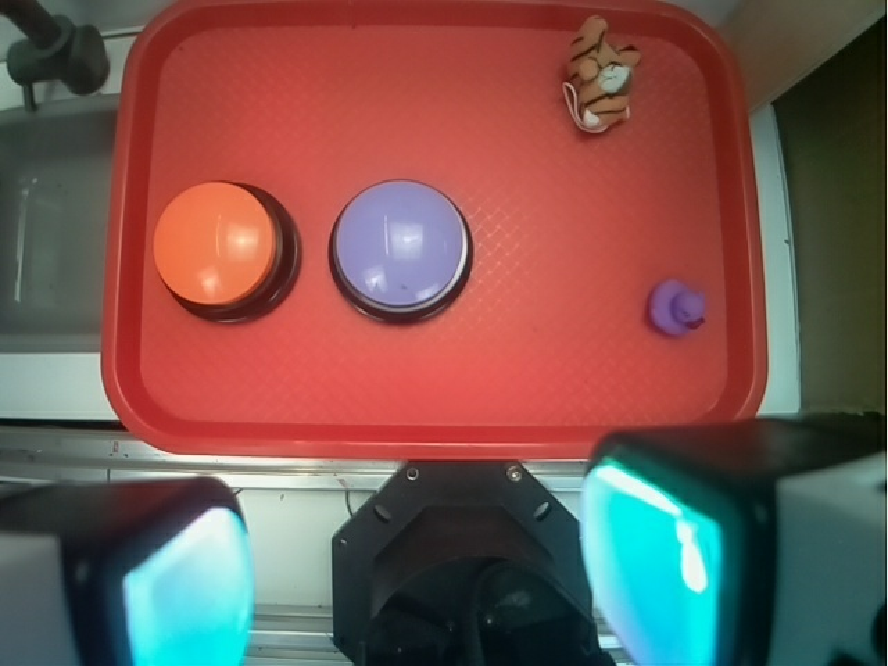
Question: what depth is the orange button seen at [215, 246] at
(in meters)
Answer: Roughly 0.251 meters

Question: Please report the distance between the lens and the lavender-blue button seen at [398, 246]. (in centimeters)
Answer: Roughly 25.9 centimeters

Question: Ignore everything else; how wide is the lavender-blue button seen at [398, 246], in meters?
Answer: Roughly 0.080 meters

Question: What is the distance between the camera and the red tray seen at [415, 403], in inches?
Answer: Roughly 11.2 inches

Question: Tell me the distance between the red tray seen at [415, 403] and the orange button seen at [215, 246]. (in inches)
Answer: Roughly 5.8 inches

